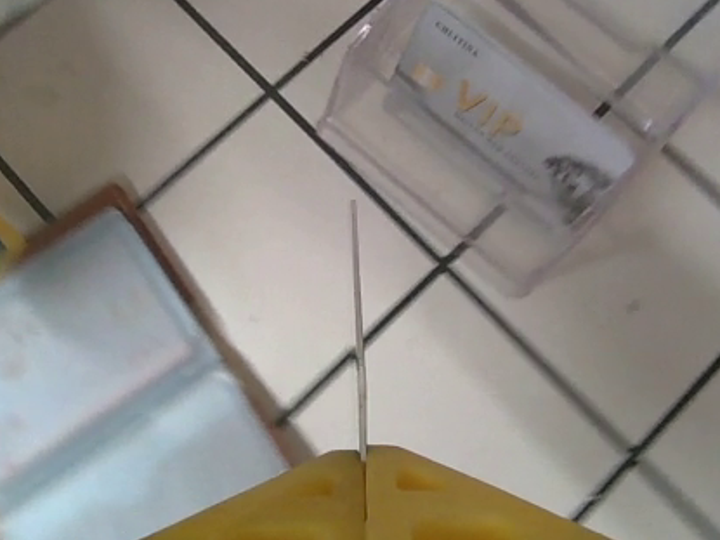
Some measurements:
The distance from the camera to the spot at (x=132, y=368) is 251 mm.
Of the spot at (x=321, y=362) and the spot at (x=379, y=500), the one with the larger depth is the spot at (x=321, y=362).
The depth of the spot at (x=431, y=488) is 79 mm.
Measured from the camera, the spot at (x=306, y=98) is 279 mm away.
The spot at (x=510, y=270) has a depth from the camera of 269 mm.
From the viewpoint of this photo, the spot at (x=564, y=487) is 257 mm away.
